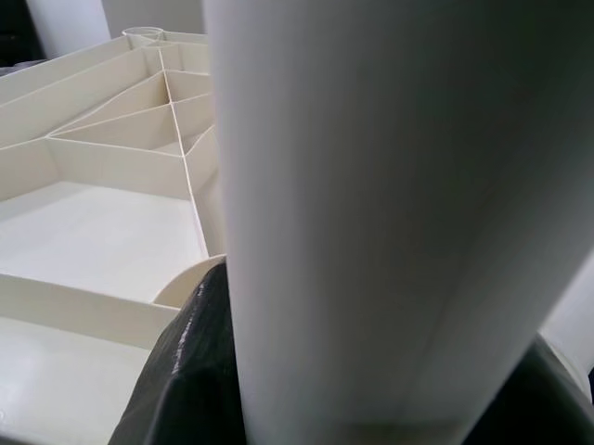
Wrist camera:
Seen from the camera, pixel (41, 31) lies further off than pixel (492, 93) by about 33.1 inches.
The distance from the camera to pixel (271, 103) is 1.9 inches.
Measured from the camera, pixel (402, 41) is 1.6 inches away.
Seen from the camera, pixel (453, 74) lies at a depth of 1.6 inches.
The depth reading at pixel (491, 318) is 2.2 inches.
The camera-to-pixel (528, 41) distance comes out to 1.6 inches.
